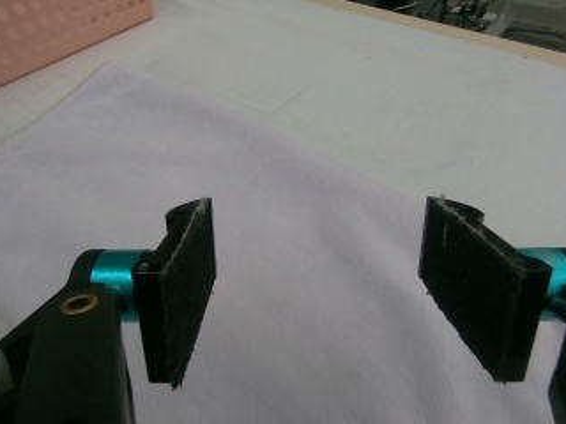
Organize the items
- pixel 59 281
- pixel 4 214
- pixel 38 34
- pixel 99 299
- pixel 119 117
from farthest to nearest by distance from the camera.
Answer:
pixel 38 34
pixel 119 117
pixel 4 214
pixel 59 281
pixel 99 299

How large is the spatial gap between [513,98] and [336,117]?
14.2 cm

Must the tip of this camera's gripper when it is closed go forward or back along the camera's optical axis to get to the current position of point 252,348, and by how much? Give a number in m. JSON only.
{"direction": "forward", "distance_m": 0.064}

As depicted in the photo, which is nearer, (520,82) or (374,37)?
(520,82)

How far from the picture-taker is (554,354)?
0.172 metres

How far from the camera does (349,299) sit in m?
0.192

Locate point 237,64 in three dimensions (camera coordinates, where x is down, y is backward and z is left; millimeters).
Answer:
(-136, -353, 42)

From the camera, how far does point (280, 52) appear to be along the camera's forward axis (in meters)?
0.366

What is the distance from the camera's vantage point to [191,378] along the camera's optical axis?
16.8 centimetres

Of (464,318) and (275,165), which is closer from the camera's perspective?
(464,318)

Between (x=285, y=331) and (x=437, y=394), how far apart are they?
7.0 cm

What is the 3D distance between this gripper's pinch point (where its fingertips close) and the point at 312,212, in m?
0.119

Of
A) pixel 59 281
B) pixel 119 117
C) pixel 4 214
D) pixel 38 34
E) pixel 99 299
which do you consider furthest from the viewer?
pixel 38 34

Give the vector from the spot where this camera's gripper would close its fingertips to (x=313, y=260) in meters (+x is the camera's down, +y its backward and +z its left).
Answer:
(0.018, -0.095, -0.009)

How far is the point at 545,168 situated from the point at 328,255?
161mm

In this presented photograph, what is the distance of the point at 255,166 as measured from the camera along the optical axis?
0.259m

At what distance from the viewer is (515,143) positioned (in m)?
0.267

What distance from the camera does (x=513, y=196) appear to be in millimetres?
234

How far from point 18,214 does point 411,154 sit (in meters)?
0.257

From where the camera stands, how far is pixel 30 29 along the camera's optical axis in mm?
331

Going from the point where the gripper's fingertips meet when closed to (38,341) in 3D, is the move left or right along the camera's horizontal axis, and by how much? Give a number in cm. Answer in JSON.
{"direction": "left", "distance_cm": 4.4}

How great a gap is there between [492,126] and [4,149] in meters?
0.359

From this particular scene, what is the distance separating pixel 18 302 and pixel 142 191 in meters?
0.091

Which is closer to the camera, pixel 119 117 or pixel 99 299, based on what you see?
pixel 99 299

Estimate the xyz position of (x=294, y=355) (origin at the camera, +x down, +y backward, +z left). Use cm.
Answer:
(6.5, -17.4, -0.5)

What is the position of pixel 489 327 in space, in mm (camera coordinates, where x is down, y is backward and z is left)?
(23, -76, -41)

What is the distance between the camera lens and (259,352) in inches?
6.90
